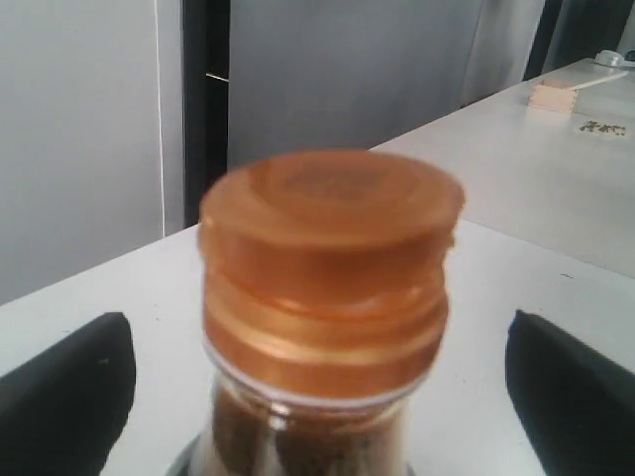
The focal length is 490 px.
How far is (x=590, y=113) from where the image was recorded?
50.77 inches

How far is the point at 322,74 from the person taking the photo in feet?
3.743

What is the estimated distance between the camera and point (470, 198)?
69.5cm

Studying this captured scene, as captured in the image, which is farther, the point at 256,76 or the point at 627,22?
the point at 627,22

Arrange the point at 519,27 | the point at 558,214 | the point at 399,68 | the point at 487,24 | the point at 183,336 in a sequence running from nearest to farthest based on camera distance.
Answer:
the point at 183,336 → the point at 558,214 → the point at 399,68 → the point at 487,24 → the point at 519,27

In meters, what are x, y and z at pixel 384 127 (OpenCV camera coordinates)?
(0.202, -0.334, 1.473)

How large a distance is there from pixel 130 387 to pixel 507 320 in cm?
39.7

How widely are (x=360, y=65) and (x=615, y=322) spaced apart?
3.136 ft

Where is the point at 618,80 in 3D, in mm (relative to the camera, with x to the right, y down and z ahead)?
(1146, -601, 1871)

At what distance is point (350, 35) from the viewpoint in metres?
1.168

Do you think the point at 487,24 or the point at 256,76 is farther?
the point at 487,24

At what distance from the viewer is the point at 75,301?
0.415m

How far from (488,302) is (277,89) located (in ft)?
2.398

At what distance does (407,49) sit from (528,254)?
102.0 cm

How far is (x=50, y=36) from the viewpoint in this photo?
70.4cm

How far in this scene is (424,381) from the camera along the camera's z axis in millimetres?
370

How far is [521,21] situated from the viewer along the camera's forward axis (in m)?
2.459

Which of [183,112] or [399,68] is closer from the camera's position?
[183,112]

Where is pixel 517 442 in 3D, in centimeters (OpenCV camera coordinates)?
(13.3, 13.5, 33.7)

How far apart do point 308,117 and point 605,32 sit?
2.612 meters

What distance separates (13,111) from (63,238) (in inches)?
9.13

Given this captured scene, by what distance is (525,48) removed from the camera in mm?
2683

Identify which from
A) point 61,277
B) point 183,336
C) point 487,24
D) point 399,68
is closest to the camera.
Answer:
point 183,336
